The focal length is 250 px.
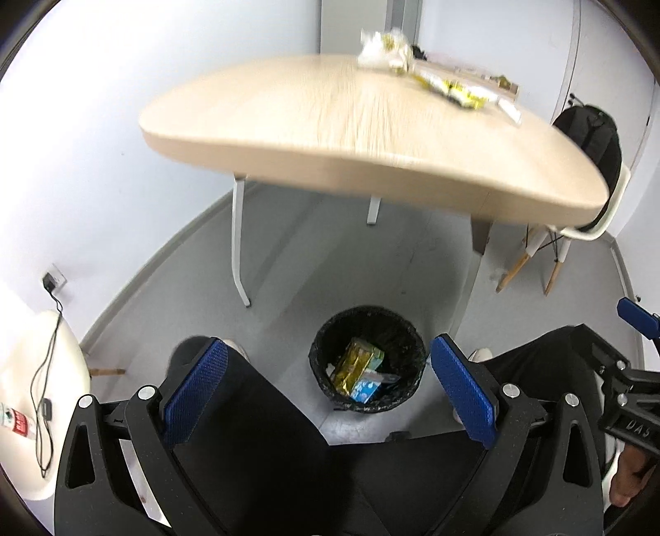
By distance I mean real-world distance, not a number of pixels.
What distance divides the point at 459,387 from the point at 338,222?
1117mm

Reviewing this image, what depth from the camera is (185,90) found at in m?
0.265

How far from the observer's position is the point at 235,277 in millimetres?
745

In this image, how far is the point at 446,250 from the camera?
108.0cm

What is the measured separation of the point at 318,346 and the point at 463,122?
50.8 centimetres

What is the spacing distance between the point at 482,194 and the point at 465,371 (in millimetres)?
86

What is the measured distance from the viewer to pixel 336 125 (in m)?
0.127

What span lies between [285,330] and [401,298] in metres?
0.438

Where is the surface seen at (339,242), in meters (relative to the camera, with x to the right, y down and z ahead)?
(0.051, -0.123, 1.087)

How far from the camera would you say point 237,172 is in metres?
0.136

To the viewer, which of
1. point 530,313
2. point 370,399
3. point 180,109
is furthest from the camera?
point 530,313

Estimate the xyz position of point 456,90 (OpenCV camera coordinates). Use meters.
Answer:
(0.141, -0.198, 0.198)

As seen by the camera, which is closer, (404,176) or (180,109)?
(404,176)

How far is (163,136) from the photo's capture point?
143mm

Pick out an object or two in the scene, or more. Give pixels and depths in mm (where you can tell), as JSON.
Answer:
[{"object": "blue packet", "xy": [366, 390], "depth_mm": 669}, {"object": "black mesh bin", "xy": [366, 358]}]

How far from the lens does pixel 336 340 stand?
684 millimetres

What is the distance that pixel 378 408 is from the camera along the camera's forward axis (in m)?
0.461

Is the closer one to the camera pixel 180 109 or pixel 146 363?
pixel 180 109
